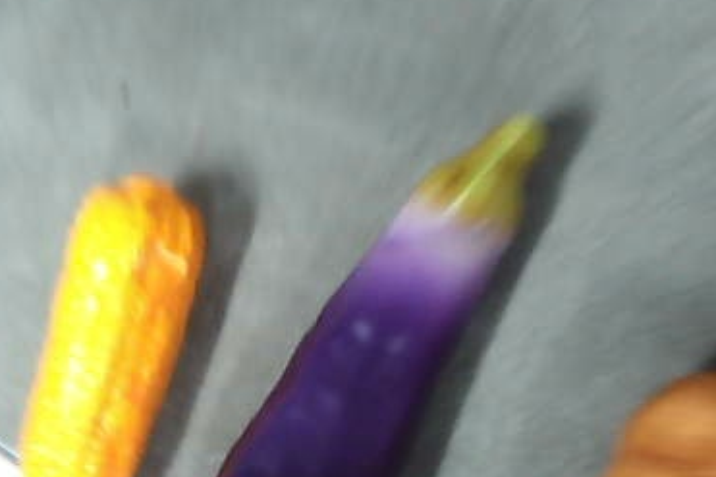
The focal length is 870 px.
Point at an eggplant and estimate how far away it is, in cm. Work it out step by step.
Position in the image: (332, 425)
Edge pixels: (281, 378), (410, 439)
Size in the image = √((410 - 281)² + (439 - 378)²) = 143 px
Real size ≈ 4.2 cm
Distance = focal length × real size / size in the image = 870 × 4.2 / 143 = 25.6 cm
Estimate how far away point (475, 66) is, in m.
0.28
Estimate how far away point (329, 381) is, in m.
0.25
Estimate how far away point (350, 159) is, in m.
0.29
